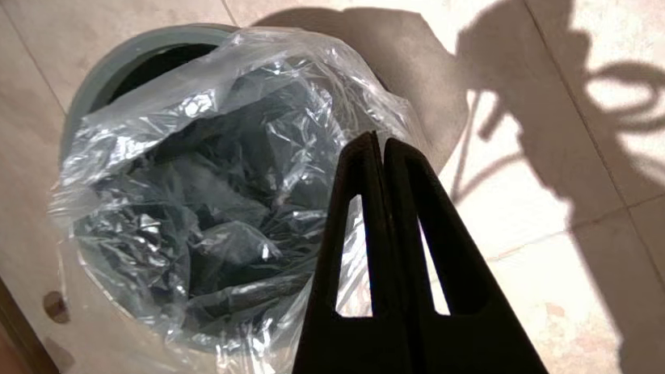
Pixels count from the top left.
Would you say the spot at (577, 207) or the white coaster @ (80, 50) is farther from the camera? Not in the image.
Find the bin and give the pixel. (126, 65)
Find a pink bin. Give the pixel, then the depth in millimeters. Not found.
